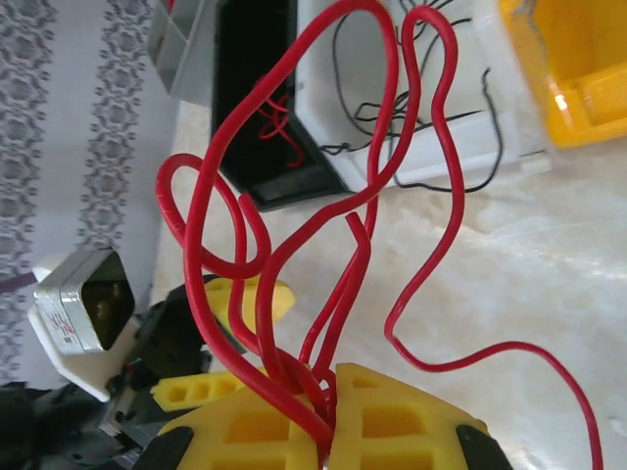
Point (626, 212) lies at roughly 7 inches from the camera.
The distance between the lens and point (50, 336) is 7 inches.
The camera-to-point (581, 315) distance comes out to 7 inches.
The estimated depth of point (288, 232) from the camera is 14 inches.
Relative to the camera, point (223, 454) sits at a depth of 2 inches.
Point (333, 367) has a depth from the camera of 12 inches.
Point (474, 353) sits 9 inches from the camera.
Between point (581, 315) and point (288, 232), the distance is 9 inches.
